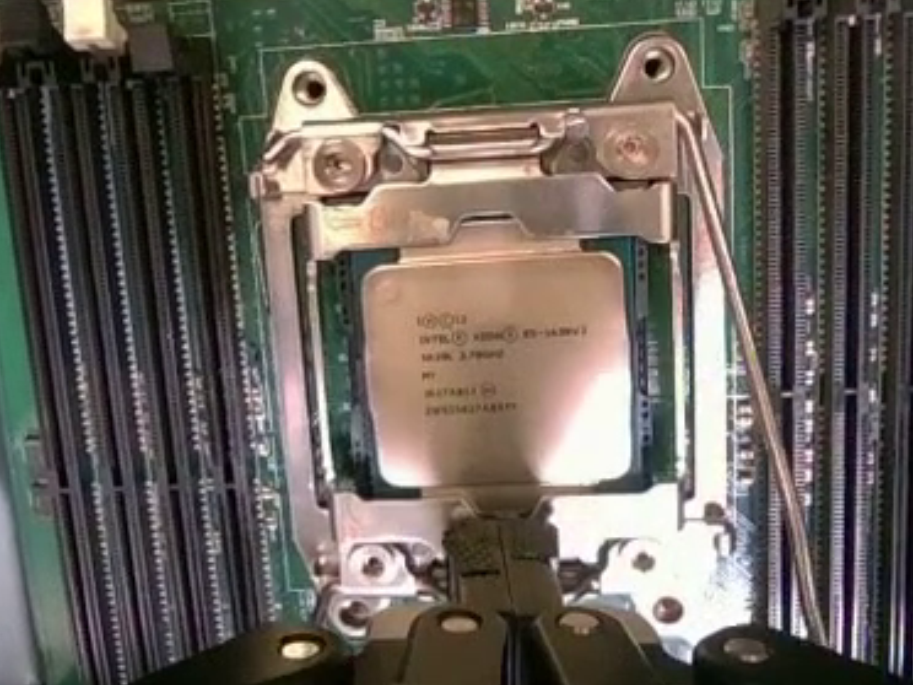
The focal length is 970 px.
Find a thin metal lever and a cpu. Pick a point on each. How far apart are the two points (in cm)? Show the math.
Thin metal lever: at (759, 386), depth ≈ 16.0 cm
Cpu: at (496, 371), depth ≈ 15.7 cm
Gap across the image ≈ 4.4 cm
Depth gap = 16.0 - 15.7 = 0.3 cm
Straight-line distance = sqrt(gap across the image^2 + depth gap^2) = sqrt(4.4^2 + 0.3^2) = 4.4 cm
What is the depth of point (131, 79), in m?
0.157
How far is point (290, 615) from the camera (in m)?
0.179
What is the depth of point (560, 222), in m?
0.153
